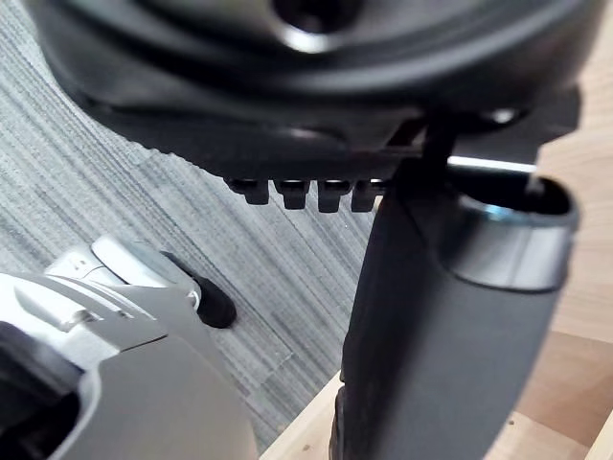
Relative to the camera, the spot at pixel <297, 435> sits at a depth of 63.2 centimetres.
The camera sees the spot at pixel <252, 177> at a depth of 8.2 centimetres.
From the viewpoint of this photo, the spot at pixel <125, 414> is 8.9 centimetres away.
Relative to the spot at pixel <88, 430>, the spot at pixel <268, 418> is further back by 57.7 centimetres.
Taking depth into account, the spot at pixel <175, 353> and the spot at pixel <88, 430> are 4.7 centimetres apart.
